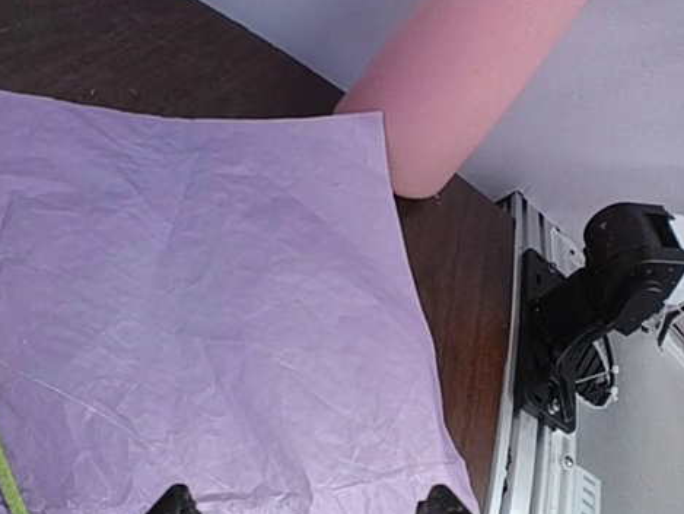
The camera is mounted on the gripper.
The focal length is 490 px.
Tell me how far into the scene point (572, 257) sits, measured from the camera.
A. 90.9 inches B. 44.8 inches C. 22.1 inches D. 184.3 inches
C
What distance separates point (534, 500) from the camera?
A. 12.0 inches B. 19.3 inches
A
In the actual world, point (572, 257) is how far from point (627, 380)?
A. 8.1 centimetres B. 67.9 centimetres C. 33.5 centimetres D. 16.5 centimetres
D
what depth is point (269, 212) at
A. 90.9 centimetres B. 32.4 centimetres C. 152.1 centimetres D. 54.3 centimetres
B
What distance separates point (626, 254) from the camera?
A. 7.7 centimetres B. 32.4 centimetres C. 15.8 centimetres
B
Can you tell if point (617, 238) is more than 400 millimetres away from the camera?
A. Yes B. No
B
